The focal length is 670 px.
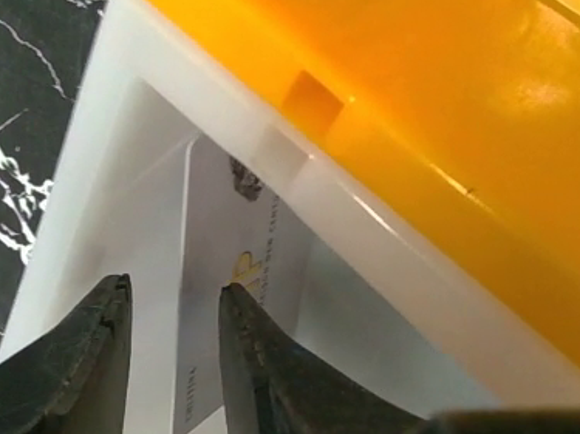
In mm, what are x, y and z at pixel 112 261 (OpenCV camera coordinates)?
(-38, 9, 138)

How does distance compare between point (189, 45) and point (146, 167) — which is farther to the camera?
point (146, 167)

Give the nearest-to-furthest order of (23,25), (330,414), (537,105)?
(330,414)
(537,105)
(23,25)

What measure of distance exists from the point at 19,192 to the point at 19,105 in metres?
0.039

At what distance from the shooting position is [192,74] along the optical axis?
0.089 meters

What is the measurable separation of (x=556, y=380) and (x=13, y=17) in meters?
0.213

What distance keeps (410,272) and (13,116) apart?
20.8 centimetres

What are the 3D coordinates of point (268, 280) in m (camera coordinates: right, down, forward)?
(-0.006, 0.016, 0.170)

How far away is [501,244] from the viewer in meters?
0.078

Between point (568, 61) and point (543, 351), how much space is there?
0.200ft

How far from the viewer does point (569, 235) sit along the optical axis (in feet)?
0.273

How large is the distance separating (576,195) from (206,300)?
7.8cm

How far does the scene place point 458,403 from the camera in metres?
0.185

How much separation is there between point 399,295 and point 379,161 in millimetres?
17

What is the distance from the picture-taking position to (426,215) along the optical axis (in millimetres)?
80

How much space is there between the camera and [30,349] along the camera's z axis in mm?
94

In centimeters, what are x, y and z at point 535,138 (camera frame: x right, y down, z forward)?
(3.2, -1.1, 9.6)

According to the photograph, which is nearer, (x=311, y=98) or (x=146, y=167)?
(x=311, y=98)

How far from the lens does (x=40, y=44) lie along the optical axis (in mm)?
222

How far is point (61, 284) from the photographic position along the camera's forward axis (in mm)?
137

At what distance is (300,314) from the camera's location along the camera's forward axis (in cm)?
20.2

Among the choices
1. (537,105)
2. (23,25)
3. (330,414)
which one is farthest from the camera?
(23,25)

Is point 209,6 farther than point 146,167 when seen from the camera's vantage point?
No
